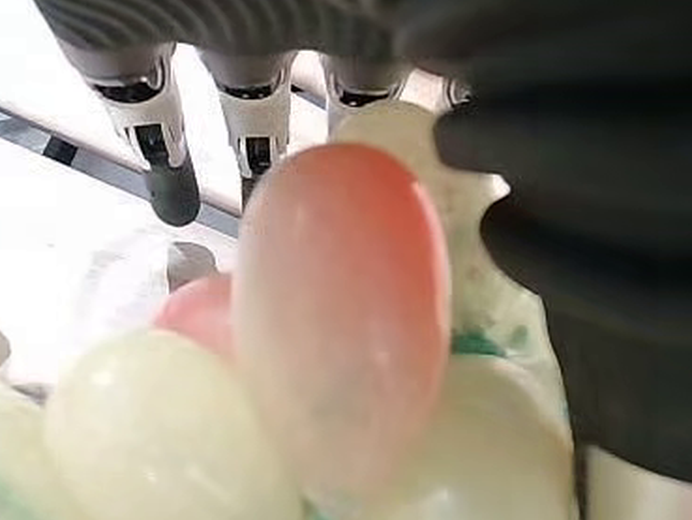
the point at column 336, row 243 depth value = 7.3 cm
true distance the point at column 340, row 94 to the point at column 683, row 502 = 10.6 cm
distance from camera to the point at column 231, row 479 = 7.3 cm
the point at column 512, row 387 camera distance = 8.0 cm
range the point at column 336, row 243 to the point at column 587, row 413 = 3.5 cm
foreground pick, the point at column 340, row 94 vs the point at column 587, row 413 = The point at column 587, row 413
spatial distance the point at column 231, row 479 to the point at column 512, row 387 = 4.0 cm
